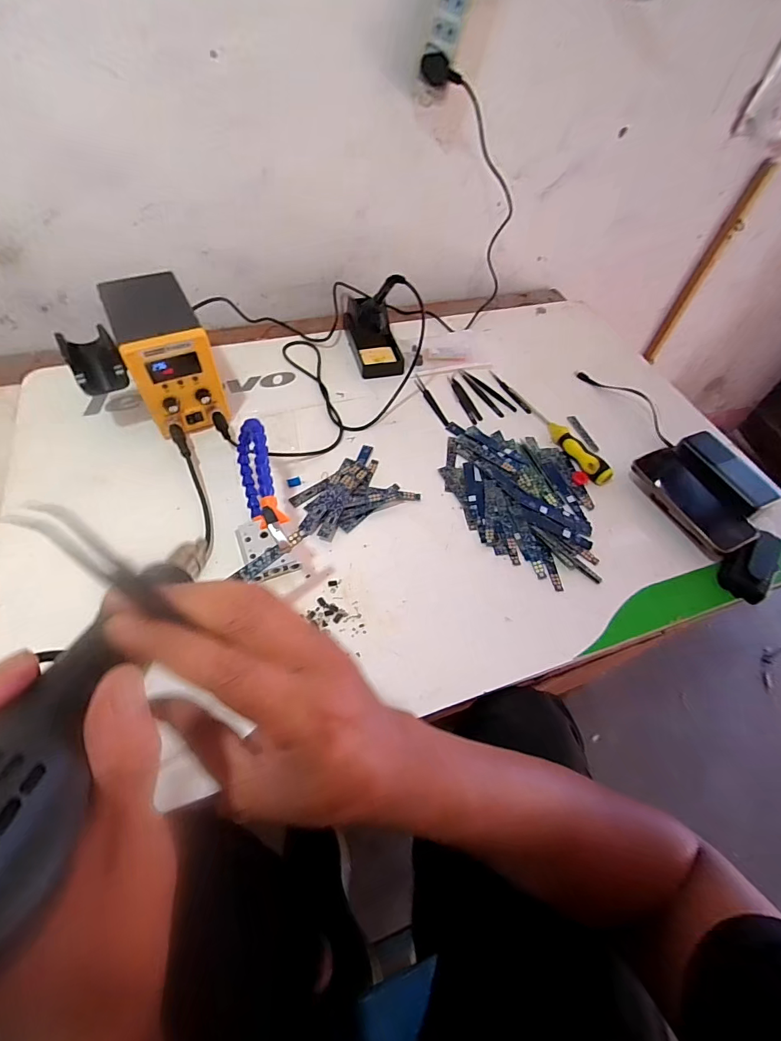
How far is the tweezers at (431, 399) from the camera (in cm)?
66.6
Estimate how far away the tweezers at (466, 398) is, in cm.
67.8
